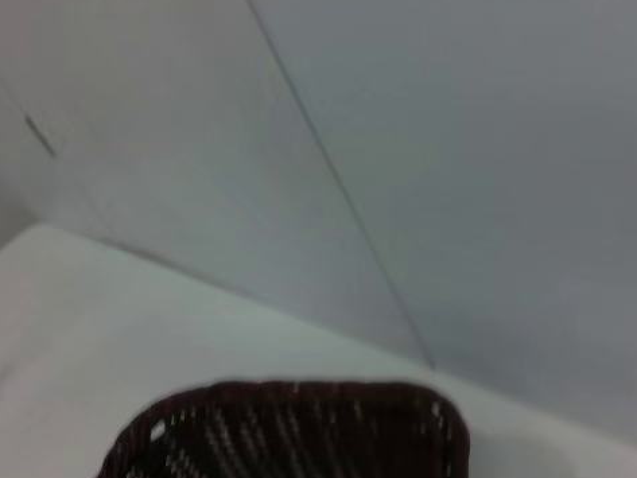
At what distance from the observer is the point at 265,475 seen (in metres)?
0.544

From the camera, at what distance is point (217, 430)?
54.2cm

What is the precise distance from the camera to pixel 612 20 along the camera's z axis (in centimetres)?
29.8

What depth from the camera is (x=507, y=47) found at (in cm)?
33.7

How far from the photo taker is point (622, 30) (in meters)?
0.298

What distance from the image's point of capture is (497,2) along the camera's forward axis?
1.061 feet

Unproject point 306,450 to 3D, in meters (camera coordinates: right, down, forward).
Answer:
(-0.008, 0.134, 0.526)

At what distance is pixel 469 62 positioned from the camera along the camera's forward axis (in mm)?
355

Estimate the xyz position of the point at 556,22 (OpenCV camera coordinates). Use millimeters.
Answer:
(92, -84, 313)

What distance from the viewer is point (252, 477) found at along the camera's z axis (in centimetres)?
54.7
